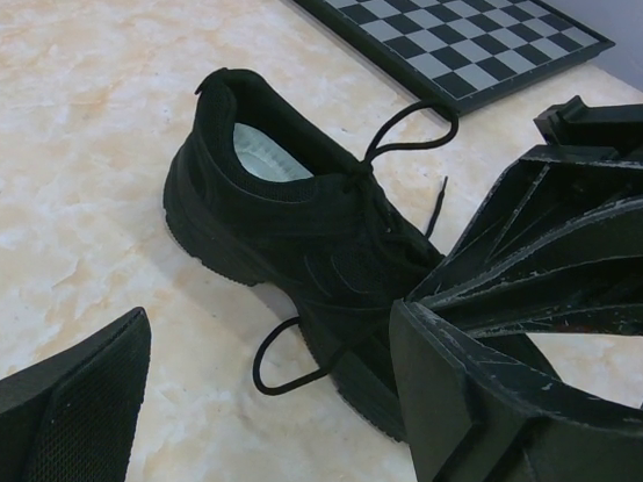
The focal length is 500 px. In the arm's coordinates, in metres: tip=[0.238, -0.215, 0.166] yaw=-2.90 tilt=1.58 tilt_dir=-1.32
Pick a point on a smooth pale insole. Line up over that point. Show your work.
Smooth pale insole: at (269, 163)
Going straight down, the gripper lands at: (237, 474)
Offset right in the image ≈ 0.005 m
Offset up in the image ≈ 0.161 m
Image right, in the arm's axes = (cos(yaw), sin(yaw)) = (cos(-2.90), sin(-2.90)) = (-0.971, -0.239)
Image up, in the arm's axes = (-sin(yaw), cos(yaw)) = (0.239, -0.971)
Move = offset right × image right + offset up × image up = 0.005 × (-0.971, -0.239) + 0.161 × (0.239, -0.971) = (0.034, -0.158) m
Goal = tip + move = (0.238, -0.215) + (0.034, -0.158) = (0.272, -0.373) m
Length of the move = √(0.034² + (-0.158)²) = 0.162 m
Lined up already (within 0.02 m)? 0.162 ≥ 0.02, so no
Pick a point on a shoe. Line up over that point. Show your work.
Shoe: at (283, 216)
Going straight down, the gripper lands at: (237, 474)
Offset right in the image ≈ 0.011 m
Offset up in the image ≈ 0.104 m
Image right, in the arm's axes = (cos(yaw), sin(yaw)) = (cos(-2.90), sin(-2.90)) = (-0.971, -0.239)
Image up, in the arm's axes = (-sin(yaw), cos(yaw)) = (0.239, -0.971)
Move = offset right × image right + offset up × image up = 0.011 × (-0.971, -0.239) + 0.104 × (0.239, -0.971) = (0.014, -0.104) m
Goal = tip + move = (0.238, -0.215) + (0.014, -0.104) = (0.252, -0.319) m
Length of the move = √(0.014² + (-0.104)²) = 0.105 m
Lined up already (within 0.02 m)? 0.105 ≥ 0.02, so no
